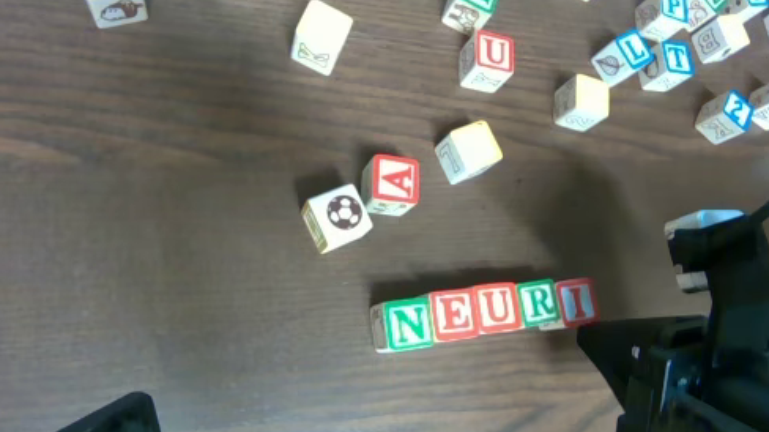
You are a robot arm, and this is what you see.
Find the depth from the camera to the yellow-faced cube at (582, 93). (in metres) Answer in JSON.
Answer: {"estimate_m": 0.386}
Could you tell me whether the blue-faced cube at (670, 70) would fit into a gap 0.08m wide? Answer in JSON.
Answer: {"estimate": true}
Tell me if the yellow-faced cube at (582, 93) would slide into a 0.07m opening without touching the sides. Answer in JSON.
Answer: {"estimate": true}
